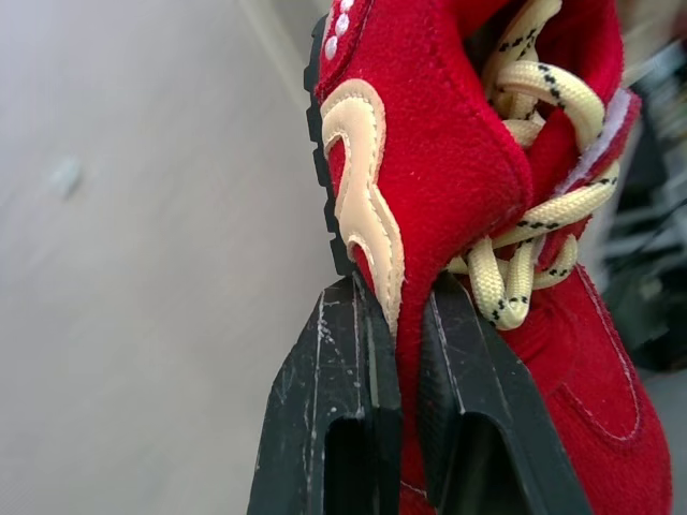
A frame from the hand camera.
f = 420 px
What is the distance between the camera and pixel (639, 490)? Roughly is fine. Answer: Roughly 9 centimeters.
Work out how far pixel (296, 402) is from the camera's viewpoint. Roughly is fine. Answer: Roughly 6 centimeters.
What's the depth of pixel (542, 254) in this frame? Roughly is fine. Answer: Roughly 8 centimeters.
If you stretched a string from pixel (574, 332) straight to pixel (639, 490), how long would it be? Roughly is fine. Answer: Roughly 4 centimeters.
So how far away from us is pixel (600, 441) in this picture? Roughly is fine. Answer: Roughly 9 centimeters.
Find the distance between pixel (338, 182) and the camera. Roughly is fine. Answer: Roughly 9 centimeters.
